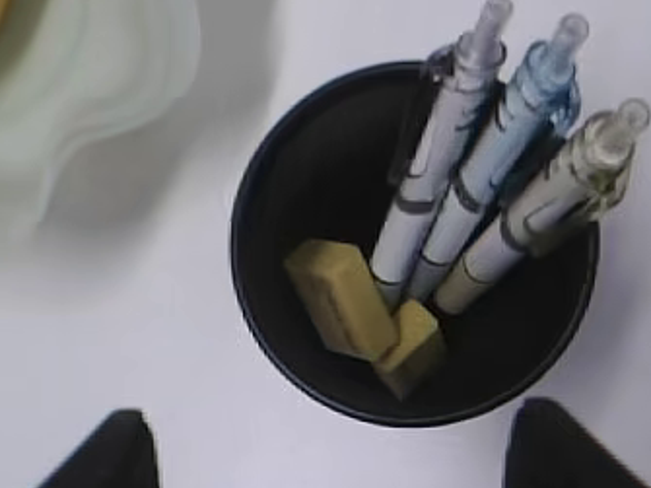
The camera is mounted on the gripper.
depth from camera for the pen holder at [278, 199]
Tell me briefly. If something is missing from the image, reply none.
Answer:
Somewhere near 241 millimeters.
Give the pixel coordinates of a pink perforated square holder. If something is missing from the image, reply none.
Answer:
none
